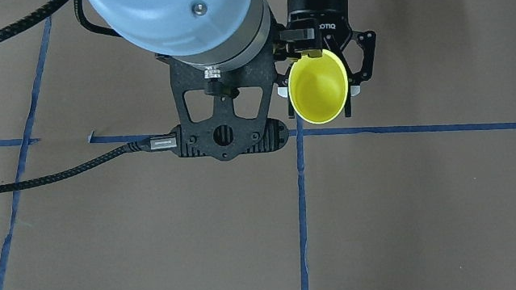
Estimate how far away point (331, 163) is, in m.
0.816
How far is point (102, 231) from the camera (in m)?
0.763
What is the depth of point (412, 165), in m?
0.820
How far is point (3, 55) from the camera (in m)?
0.864
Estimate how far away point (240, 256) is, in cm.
75.8
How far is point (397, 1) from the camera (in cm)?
93.6
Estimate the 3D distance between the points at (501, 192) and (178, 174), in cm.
46.7
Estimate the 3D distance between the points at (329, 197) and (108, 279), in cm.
31.3
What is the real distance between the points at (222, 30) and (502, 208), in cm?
63.8
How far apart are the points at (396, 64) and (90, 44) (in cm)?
48.6
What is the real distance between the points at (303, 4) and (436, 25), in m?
0.333
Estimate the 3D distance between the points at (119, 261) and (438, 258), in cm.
43.5
